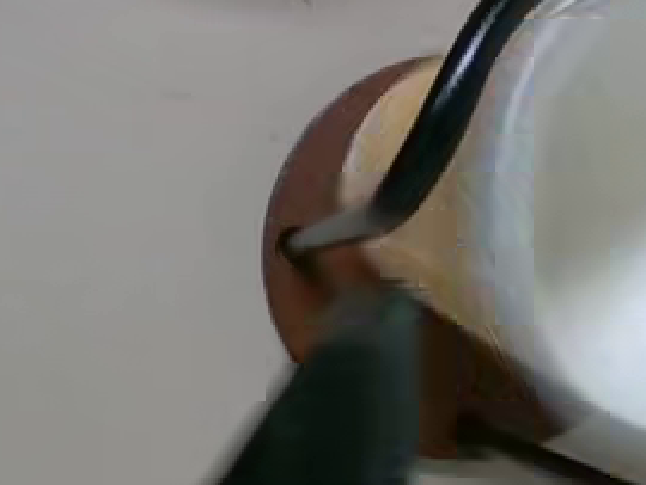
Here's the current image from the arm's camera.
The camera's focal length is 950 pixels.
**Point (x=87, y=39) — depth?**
24.0 cm

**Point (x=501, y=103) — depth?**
12.3 cm

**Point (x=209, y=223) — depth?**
24.4 cm

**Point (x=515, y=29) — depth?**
12.3 cm

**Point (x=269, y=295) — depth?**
24.1 cm

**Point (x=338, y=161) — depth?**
23.9 cm

